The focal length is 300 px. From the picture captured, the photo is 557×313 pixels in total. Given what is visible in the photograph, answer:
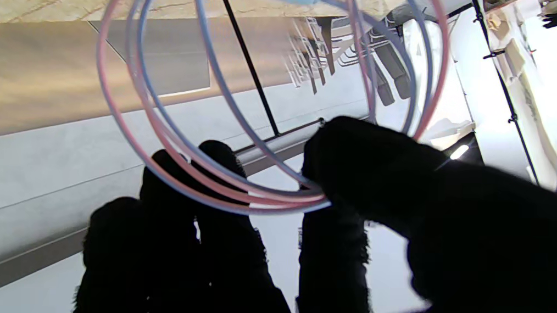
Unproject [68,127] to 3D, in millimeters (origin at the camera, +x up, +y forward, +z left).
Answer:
(40, 389, 292)

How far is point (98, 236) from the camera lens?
8.7cm

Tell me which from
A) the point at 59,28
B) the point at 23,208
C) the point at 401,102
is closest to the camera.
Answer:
the point at 23,208

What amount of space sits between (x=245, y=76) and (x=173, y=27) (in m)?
0.18

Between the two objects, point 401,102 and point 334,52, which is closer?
point 334,52

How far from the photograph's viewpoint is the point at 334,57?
0.99 metres

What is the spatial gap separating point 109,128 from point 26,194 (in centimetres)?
14.0

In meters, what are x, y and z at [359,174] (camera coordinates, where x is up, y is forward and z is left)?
(-0.005, 0.075, -0.019)

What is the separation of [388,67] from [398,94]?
0.361 feet

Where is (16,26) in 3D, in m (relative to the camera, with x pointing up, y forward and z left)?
(0.164, 0.349, 0.329)

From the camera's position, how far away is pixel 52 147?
1.220 feet

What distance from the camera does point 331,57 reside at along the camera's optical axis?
97.8cm

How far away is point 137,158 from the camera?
44.8cm

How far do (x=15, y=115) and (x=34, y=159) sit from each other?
0.201 ft

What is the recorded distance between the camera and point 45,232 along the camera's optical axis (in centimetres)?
34.8

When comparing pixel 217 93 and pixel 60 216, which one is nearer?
pixel 60 216

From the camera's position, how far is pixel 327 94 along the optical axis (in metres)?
0.90

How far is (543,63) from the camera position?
2.74 m

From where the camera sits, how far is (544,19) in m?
2.27

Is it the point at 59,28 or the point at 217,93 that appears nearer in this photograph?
the point at 59,28

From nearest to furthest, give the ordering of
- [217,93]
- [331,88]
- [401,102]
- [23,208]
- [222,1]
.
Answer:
[23,208] < [222,1] < [217,93] < [331,88] < [401,102]

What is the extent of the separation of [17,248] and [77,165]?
12.3 centimetres

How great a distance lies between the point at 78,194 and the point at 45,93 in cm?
14.4
